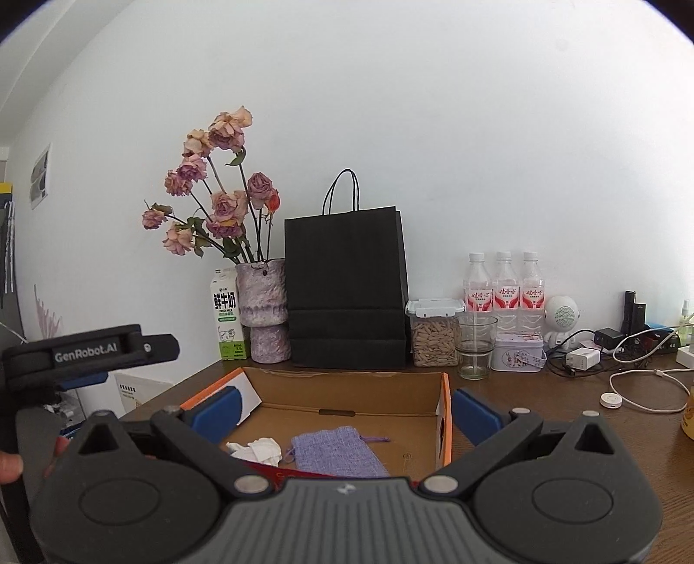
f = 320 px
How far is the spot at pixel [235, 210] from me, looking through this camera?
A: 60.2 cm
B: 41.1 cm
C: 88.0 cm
A
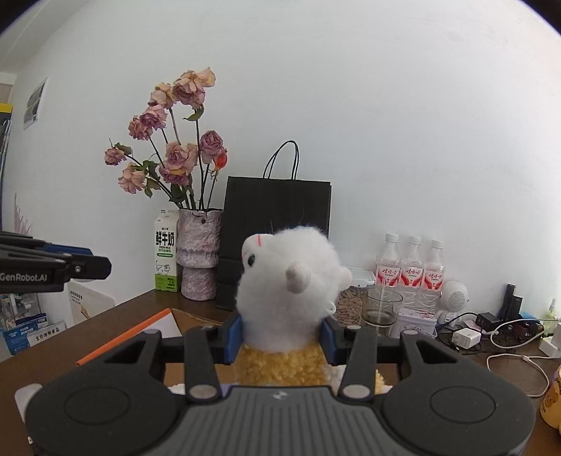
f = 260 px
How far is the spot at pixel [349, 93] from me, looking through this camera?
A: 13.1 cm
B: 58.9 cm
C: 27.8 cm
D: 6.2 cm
B
